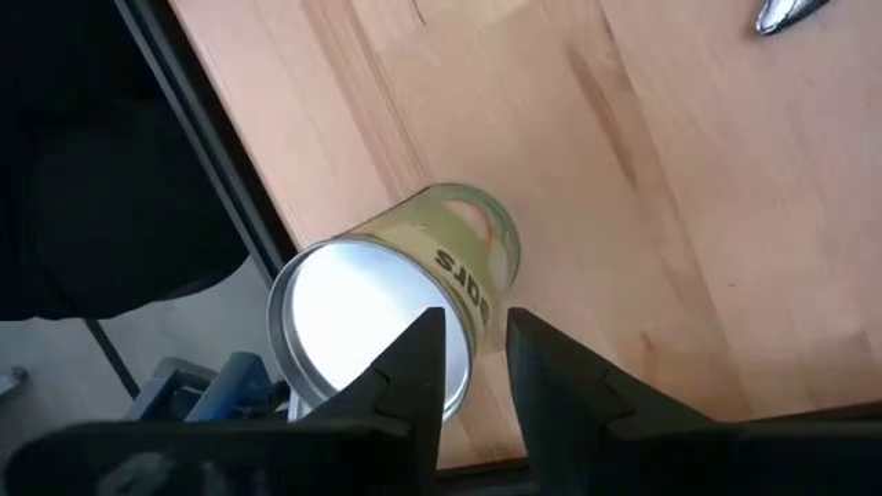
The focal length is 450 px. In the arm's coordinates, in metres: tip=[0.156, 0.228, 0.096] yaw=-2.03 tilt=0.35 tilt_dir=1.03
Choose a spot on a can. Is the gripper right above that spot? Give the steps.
Can: at (438, 233)
Spot straight below the gripper: (544, 215)
Offset right in the picture ≈ -0.025 m
Offset up in the picture ≈ 0.010 m, after correcting for the viewing angle (in raw pixels, the point is below the landing spot)
Picture right, in the arm's axes = (cos(yaw), sin(yaw)) = (cos(-2.03), sin(-2.03)) = (-0.443, -0.896)
Picture up, in the arm's axes = (-sin(yaw), cos(yaw)) = (0.896, -0.443)
Move = offset right · picture right + offset up · picture up = -0.025 · (-0.443, -0.896) + 0.010 · (0.896, -0.443) = (0.020, 0.018) m
Target = tip + move = (0.156, 0.228) + (0.020, 0.018) = (0.176, 0.246) m
Length of the move = √(0.020² + 0.018²) = 0.027 m
Lined up (within 0.02 m)? 0.027 ≥ 0.02, so no
